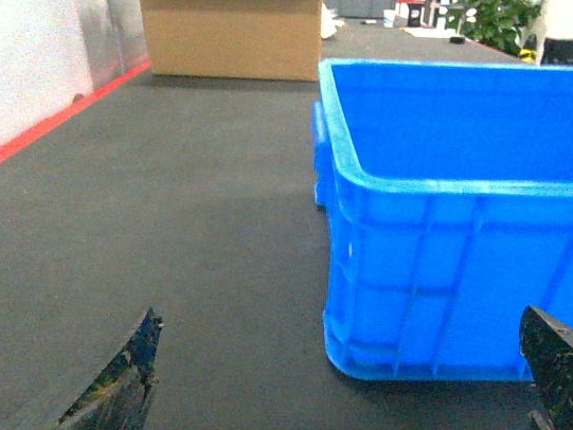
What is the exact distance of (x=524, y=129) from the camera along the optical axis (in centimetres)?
52.2

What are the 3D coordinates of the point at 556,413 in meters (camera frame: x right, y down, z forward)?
(0.051, 0.038, 0.078)

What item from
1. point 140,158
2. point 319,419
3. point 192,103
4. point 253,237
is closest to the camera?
point 319,419

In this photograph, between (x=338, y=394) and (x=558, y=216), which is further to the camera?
(x=338, y=394)

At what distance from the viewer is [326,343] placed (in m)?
0.332

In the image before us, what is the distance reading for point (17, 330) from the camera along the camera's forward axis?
0.362 meters

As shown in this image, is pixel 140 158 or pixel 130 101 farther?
pixel 130 101

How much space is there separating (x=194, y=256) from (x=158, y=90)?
0.702 m

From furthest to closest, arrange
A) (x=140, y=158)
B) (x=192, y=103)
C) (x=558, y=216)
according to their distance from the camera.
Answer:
1. (x=192, y=103)
2. (x=140, y=158)
3. (x=558, y=216)

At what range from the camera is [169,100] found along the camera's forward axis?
0.967 meters

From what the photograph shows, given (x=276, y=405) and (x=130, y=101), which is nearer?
(x=276, y=405)

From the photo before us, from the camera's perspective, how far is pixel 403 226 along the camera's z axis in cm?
24.0

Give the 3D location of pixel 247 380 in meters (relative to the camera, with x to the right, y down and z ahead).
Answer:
(-0.029, 0.123, 0.316)

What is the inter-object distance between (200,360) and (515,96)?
458mm

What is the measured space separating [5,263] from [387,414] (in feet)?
1.303

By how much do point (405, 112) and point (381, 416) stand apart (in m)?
0.361

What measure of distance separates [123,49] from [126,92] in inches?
9.81

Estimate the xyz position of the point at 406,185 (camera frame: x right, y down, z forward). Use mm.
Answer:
(63, -15, 225)

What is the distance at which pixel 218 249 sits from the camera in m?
0.466

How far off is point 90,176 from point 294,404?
1.567 ft

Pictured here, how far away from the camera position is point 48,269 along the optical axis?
434 millimetres

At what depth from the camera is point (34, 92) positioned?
82.9cm

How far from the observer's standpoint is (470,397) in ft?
0.980
